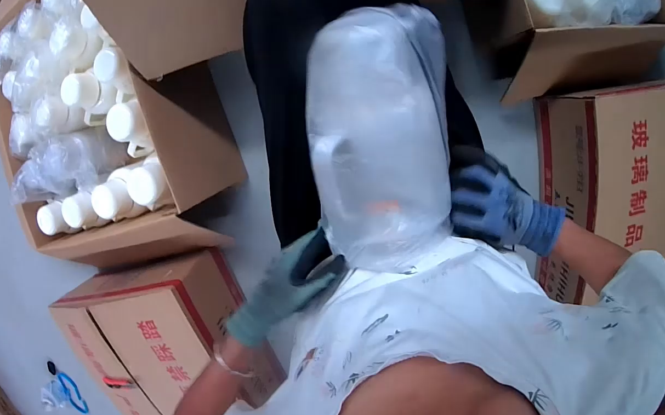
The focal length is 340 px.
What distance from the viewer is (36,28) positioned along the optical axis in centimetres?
51.0

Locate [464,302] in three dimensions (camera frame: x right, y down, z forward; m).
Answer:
(0.111, 0.081, 0.258)

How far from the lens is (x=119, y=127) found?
54.4 cm

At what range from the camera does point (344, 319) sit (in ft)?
1.010

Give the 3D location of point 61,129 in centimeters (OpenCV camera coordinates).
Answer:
(-69.5, -18.2, 64.5)

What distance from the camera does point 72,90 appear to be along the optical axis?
20.85 inches

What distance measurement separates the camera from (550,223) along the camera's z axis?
34.0 centimetres

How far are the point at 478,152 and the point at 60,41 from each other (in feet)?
2.733

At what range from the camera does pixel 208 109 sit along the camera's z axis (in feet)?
2.404

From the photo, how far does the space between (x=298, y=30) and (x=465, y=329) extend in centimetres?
35.8

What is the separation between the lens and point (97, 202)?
0.608m

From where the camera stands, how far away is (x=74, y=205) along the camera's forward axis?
2.033 feet

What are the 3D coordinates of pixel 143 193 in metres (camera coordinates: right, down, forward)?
(-0.376, -0.019, 0.599)

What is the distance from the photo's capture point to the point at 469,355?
196 mm
